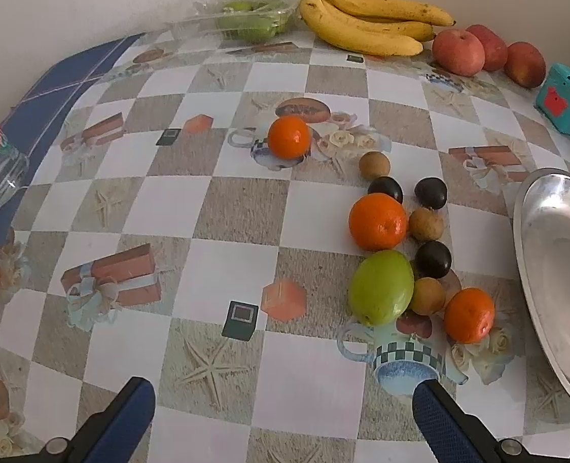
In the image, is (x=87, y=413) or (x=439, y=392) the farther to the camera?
(x=87, y=413)

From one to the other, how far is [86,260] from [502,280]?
343mm

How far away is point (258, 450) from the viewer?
153 mm

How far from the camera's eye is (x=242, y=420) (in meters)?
0.16

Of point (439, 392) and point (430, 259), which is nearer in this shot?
point (439, 392)

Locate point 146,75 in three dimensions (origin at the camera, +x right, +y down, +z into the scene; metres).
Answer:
(-0.181, -0.218, 0.354)

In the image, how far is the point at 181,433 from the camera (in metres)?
0.16

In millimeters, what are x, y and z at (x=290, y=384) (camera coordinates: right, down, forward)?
(4, 93, 174)

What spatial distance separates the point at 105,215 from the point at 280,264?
166 millimetres

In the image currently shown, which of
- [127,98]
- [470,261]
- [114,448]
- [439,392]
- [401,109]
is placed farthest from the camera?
[127,98]

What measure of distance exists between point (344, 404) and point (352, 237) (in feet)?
0.38

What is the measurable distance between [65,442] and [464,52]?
486 millimetres

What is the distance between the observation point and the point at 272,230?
0.23m

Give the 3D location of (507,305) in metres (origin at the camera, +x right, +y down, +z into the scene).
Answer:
(0.173, 0.048, 0.191)

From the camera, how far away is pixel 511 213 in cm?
23.2

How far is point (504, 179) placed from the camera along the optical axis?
9.91 inches

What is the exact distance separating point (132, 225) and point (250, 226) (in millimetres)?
103

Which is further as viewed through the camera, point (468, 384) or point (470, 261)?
point (470, 261)

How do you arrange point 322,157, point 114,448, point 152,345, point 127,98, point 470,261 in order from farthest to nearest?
point 127,98
point 322,157
point 470,261
point 152,345
point 114,448

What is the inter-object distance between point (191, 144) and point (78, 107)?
221mm

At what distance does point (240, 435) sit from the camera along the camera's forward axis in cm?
15.8

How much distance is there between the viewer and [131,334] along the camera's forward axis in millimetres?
194

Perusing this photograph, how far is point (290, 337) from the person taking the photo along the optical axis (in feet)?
0.62
